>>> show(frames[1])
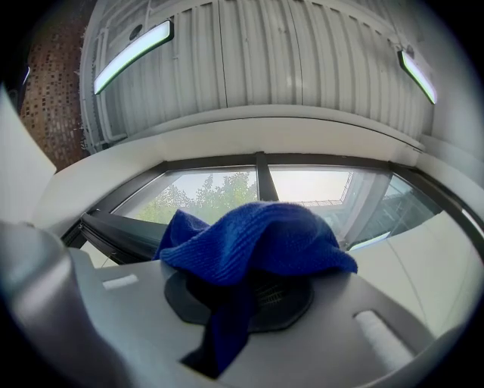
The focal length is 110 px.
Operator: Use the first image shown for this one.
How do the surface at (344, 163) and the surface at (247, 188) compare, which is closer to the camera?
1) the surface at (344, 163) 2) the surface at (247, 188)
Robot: 2)
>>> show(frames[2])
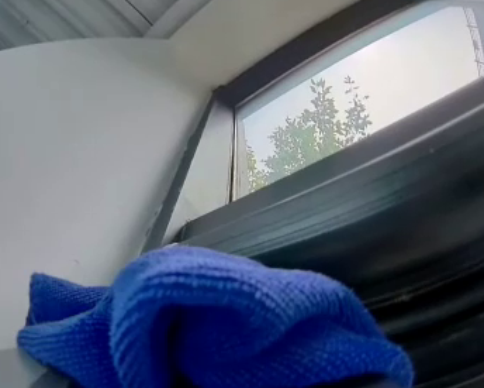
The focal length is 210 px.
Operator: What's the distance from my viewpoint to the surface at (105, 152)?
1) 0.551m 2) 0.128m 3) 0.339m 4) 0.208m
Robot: 4)
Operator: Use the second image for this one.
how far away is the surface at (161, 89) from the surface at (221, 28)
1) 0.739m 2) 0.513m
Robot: 2)
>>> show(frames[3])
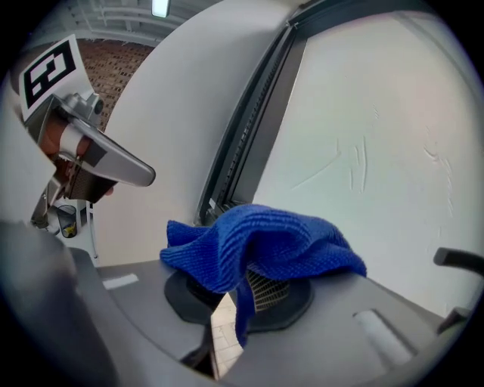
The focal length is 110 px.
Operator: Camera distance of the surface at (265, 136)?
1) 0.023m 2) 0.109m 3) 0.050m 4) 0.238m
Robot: 4)
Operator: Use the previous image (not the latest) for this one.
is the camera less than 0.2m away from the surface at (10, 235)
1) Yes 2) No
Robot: 1)
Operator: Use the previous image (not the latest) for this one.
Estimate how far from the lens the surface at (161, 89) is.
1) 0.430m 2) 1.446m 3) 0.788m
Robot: 1)
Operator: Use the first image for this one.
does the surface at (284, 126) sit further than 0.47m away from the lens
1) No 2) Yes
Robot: 2)
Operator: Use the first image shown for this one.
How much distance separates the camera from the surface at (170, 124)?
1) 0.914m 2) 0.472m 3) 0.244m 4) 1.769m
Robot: 1)
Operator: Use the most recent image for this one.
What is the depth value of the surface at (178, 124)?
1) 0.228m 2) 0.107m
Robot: 1)
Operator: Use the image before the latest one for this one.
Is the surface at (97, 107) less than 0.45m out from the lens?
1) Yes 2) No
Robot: 1)
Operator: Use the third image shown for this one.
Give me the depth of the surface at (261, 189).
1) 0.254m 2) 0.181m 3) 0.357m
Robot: 1)
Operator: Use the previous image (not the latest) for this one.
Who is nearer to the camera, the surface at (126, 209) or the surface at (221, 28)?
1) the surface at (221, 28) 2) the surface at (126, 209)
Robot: 2)
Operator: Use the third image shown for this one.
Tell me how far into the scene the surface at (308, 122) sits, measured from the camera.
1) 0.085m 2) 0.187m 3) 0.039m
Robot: 2)
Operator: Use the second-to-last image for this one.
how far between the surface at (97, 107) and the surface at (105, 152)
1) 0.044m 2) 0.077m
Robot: 2)
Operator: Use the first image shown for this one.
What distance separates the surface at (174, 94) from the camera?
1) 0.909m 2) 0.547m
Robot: 1)
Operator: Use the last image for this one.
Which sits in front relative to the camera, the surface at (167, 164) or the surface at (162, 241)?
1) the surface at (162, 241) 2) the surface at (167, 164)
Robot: 2)
